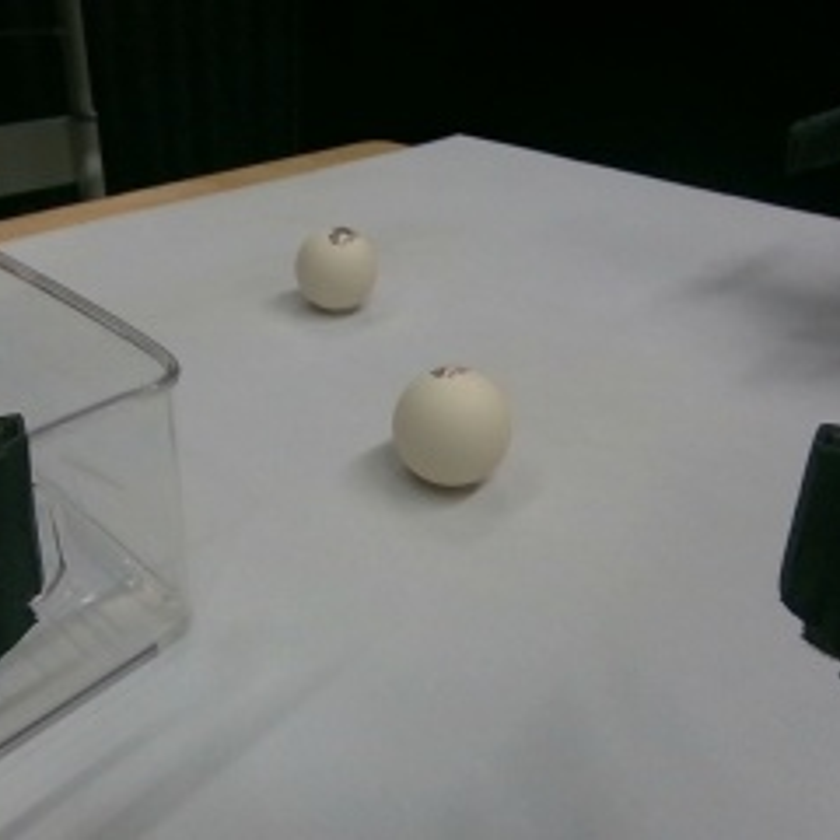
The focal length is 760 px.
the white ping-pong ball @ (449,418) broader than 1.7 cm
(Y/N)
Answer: Y
